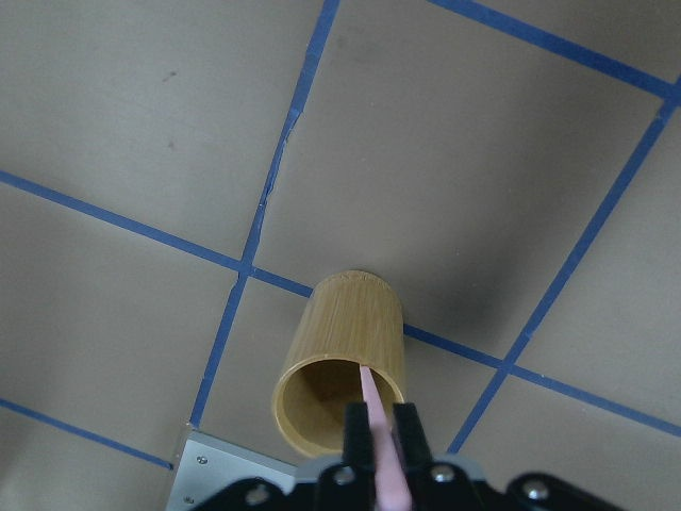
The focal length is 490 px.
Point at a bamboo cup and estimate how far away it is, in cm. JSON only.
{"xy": [348, 330], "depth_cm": 30.6}
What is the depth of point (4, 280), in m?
0.445
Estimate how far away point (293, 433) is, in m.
0.298
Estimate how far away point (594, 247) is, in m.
0.374
